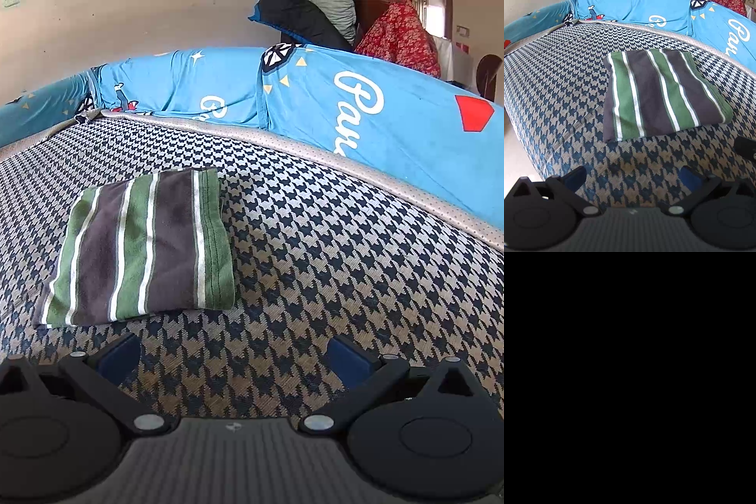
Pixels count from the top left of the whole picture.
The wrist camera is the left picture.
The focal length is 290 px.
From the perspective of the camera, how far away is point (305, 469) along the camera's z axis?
0.135ft

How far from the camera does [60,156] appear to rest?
550mm

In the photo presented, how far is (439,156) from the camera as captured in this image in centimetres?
32.7

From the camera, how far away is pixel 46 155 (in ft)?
1.851

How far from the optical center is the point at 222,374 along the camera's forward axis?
19.9 centimetres

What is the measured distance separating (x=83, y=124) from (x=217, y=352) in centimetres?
84.0

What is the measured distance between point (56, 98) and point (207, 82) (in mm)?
585

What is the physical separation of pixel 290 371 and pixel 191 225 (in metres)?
0.164

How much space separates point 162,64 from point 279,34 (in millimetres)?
1387

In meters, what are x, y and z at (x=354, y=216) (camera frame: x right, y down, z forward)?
(0.120, -0.043, 0.323)

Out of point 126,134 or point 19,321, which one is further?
point 126,134

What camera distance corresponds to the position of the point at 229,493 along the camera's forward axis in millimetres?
35

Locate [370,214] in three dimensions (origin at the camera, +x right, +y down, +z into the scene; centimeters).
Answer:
(14.3, -4.6, 32.4)

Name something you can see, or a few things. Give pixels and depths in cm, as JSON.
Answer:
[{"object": "blue printed sheet", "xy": [367, 97], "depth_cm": 36.3}]

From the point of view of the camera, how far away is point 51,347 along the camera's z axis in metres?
0.206

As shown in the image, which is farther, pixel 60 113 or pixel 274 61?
pixel 60 113

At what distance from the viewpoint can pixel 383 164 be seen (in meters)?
0.389

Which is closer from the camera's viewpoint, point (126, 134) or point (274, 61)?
point (274, 61)
